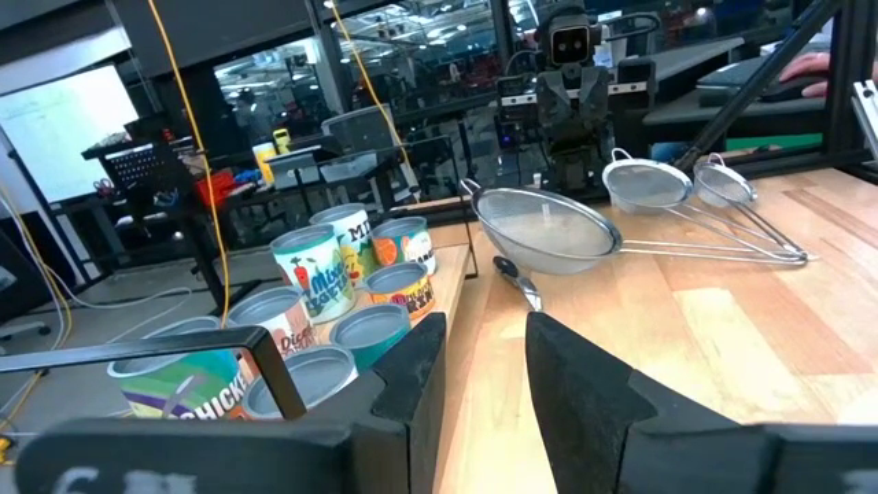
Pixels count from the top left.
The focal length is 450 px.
(1) What lateral offset separates the can at (306, 249) from the gripper's fingertips (centimetres)? Tell me briefly.
Solution: Looks like 14.0 cm to the left.
(2) How much more must the gripper move forward for its fingers to be level with the can at (306, 249) (centimetres)? Tell me briefly.
Solution: Approx. 29.8 cm.
